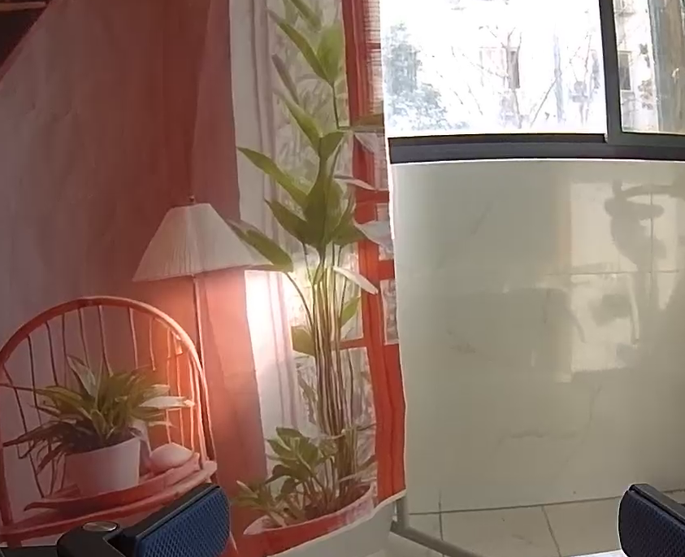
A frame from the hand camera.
[INFO] measured depth of the surface at (270, 473): 118 cm
[INFO] farther from camera (the surface at (210, 232) vs the surface at (580, 259)): the surface at (580, 259)
[INFO] the surface at (604, 152) observed depth: 148 cm
[INFO] Distance (the surface at (604, 152), the surface at (210, 232)): 104 cm
[INFO] depth to the surface at (198, 78): 102 cm
